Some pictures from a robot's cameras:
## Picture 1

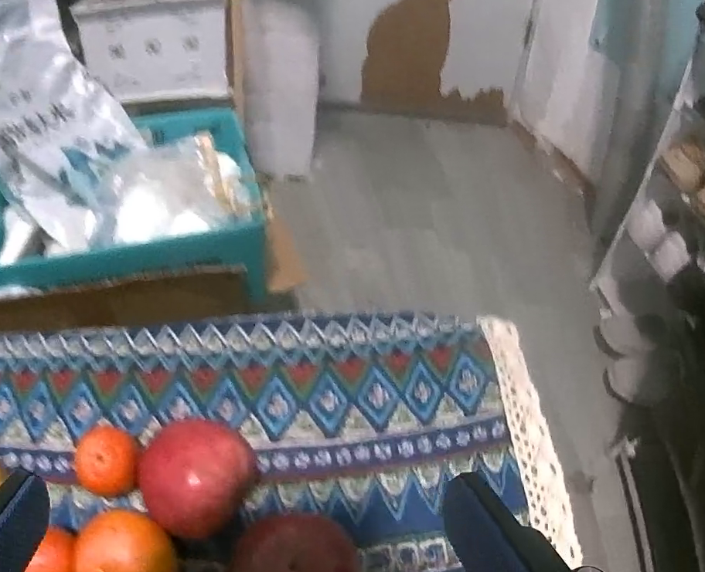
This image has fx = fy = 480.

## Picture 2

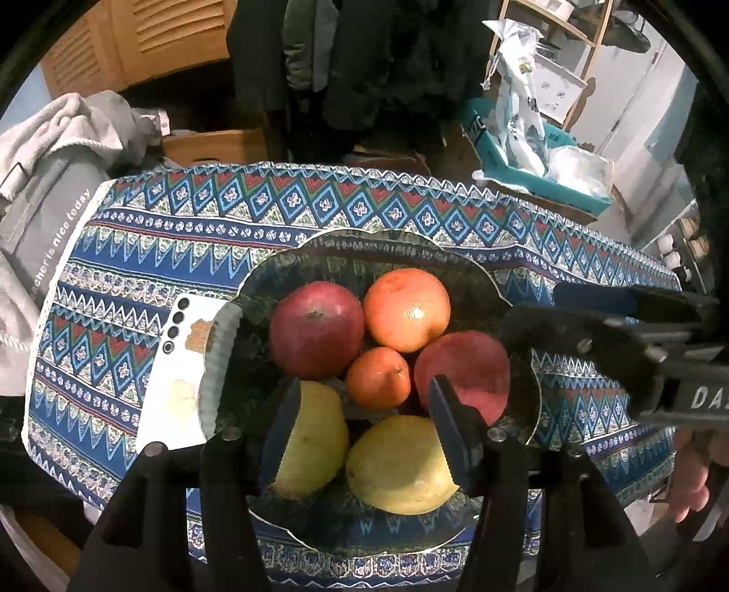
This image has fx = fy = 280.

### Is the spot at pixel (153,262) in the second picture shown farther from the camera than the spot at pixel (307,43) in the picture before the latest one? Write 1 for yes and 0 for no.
0

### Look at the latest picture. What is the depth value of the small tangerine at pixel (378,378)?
approximately 17.9 cm

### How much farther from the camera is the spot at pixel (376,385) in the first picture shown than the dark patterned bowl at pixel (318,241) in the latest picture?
11.8 cm

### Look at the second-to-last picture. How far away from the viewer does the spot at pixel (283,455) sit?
approximately 30.9 cm

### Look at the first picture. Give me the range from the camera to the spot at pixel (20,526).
approximately 7.2 cm

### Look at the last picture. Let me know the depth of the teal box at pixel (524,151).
approximately 41.8 cm

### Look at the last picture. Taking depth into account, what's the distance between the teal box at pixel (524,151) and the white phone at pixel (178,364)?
approximately 63.0 cm

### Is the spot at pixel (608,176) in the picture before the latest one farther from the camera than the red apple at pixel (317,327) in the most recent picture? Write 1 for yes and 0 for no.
1

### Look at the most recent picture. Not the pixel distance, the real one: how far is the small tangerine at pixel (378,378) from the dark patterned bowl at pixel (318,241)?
approximately 12.2 cm

